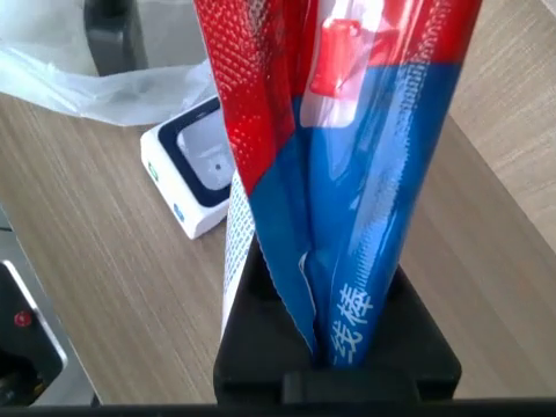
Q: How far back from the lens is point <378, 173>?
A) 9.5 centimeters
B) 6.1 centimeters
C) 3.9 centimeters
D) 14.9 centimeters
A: B
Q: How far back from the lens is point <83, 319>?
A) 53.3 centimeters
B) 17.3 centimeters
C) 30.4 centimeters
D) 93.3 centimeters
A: C
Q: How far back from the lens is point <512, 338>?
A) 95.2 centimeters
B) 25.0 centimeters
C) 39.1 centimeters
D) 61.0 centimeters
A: C
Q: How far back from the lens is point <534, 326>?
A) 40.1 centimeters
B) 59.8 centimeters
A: A
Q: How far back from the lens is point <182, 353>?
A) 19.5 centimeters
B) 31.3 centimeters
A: B
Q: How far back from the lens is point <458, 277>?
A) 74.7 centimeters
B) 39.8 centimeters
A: B
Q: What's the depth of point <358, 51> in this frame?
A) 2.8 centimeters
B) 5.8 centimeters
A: B
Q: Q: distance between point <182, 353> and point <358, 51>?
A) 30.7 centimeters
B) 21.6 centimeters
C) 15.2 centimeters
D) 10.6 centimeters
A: A
